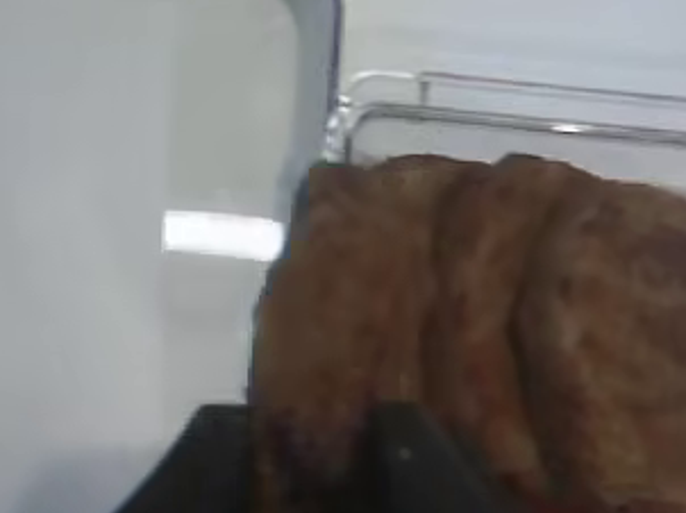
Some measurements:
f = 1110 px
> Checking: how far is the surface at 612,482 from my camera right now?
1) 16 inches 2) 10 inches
2
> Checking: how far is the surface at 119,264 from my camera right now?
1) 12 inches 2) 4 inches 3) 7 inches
1
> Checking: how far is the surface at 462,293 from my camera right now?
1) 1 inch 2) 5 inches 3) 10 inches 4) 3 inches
3
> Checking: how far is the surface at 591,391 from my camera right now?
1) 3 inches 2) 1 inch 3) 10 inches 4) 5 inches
3
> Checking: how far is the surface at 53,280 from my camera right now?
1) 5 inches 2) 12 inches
2
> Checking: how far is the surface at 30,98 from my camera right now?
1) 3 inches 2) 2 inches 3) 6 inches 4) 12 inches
4
